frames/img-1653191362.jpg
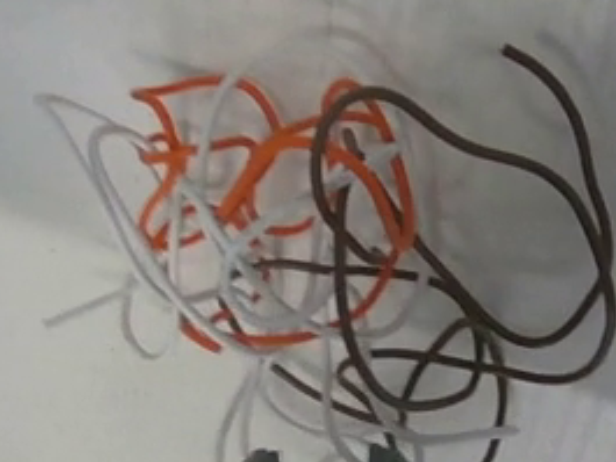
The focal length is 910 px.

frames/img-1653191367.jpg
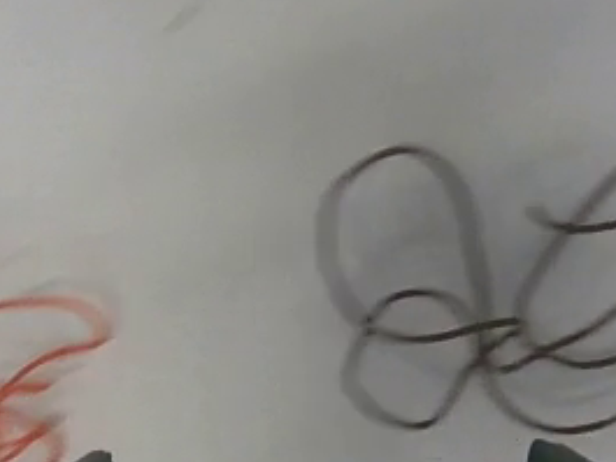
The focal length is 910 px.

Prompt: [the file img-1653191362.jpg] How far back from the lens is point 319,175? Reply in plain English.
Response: From where the picture was taken, point 319,175 is about 6.6 inches away.

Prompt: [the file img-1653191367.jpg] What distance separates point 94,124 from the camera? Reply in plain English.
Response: The image puts point 94,124 at a depth of 9.7 inches.

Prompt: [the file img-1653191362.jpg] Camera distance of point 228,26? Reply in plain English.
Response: Along the camera's viewing axis, point 228,26 is 6.9 inches out.

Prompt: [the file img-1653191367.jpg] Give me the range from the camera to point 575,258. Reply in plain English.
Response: In camera coordinates, point 575,258 has a depth of 8.4 inches.

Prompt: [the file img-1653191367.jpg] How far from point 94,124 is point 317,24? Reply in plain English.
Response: In the real scene, point 317,24 and point 94,124 are separated by 2.6 inches, point to point.

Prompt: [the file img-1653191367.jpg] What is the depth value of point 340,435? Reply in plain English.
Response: Point 340,435 appears at a camera distance of 9.2 inches.

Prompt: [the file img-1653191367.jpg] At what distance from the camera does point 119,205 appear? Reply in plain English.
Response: Looking through the camera, point 119,205 is about 9.7 inches away.

